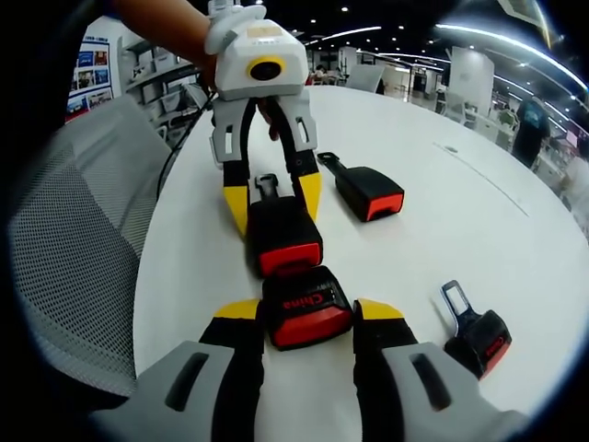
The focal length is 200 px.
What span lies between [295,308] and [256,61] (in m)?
0.166

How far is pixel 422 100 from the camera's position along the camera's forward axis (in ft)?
11.565

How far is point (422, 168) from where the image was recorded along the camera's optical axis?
0.282 meters

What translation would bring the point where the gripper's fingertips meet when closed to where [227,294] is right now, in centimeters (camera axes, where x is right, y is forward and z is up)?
(-6.0, 1.0, 0.2)

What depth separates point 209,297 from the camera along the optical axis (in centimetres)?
13.2

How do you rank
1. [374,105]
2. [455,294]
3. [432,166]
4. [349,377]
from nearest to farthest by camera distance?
[349,377]
[455,294]
[432,166]
[374,105]

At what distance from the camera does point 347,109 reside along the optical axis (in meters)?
0.623

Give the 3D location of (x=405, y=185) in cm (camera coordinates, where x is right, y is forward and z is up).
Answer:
(14.7, 24.1, 4.5)

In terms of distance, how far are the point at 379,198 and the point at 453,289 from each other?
0.370 ft

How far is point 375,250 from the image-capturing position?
0.164 m

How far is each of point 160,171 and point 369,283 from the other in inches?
14.81

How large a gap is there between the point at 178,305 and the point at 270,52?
0.204 m

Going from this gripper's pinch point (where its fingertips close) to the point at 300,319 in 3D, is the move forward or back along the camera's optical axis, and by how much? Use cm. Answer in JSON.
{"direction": "back", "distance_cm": 3.0}

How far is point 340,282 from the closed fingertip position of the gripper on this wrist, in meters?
0.034

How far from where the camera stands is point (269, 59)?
104 mm

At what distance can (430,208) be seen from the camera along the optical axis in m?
0.204

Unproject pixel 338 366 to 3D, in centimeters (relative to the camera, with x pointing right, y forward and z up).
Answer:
(2.4, 9.5, -9.3)

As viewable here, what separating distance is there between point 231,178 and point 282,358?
0.483 ft

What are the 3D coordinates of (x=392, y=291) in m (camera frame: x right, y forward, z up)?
(0.072, 0.132, -0.058)

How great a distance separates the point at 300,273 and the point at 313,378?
7.1 cm

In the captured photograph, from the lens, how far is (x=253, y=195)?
9.13 inches

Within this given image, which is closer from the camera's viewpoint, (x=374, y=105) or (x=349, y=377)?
(x=349, y=377)

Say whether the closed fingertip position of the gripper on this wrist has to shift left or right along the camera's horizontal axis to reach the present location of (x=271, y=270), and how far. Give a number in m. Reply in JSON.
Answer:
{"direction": "left", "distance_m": 0.025}

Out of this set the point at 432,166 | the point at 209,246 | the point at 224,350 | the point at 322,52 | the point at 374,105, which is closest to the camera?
the point at 224,350

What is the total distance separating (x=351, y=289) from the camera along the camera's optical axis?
0.450 feet

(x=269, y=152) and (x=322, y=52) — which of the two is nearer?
(x=269, y=152)

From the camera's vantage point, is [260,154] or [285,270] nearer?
[285,270]
